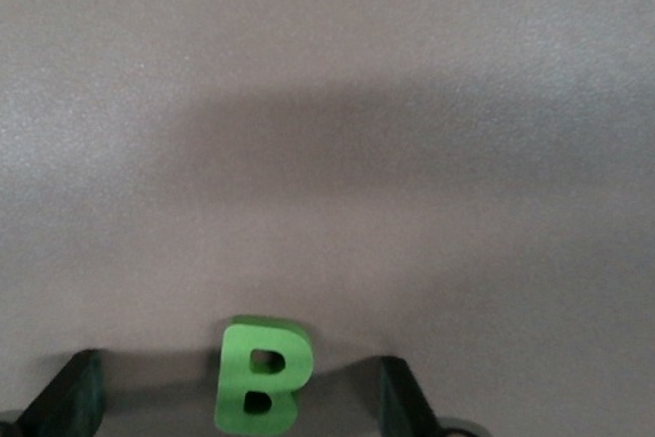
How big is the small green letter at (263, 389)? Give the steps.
Real size ≈ 3.3 cm
Opposite edges: (258, 436), (271, 319)
Size in the image = √((271 − 258)² + (436 − 319)²) = 118 px
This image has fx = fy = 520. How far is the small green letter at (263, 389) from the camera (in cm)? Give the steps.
Depth = focal length × real size / size in the image = 520 × 3.3 / 118 = 14.5 cm
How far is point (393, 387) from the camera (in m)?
0.135
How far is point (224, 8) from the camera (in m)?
0.136
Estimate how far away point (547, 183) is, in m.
0.141
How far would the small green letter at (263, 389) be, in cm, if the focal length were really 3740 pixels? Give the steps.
Depth = focal length × real size / size in the image = 3740 × 3.3 / 118 = 104.6 cm
